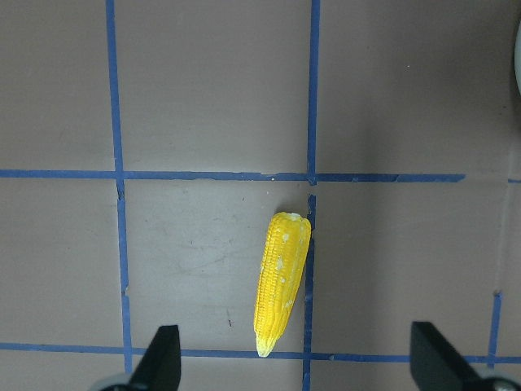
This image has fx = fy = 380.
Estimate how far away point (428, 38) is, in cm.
43.3
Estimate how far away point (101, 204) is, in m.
0.483
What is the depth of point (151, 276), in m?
0.497
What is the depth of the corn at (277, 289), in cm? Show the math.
Real size: about 18.3 cm
Opposite edges: (264, 356), (293, 213)
Size in the image = sqrt((293 - 264)^2 + (356 - 213)^2) = 146 px
Depth = focal length * real size / size in the image = 380 * 18.3 / 146 = 47.6 cm
